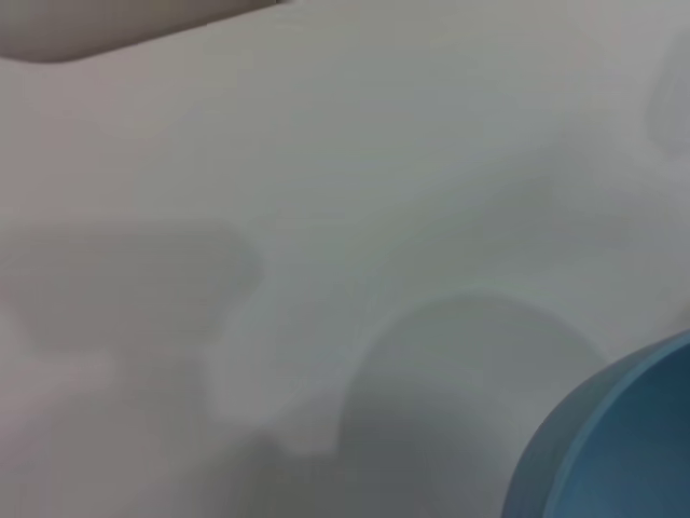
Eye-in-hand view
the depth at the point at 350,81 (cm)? about 33.5 cm
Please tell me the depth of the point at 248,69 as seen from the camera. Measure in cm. about 32.3 cm
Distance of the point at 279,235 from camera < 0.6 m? yes
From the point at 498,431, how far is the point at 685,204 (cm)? about 17.4 cm
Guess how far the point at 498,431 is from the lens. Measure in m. about 0.282 m
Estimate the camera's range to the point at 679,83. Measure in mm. about 393 mm
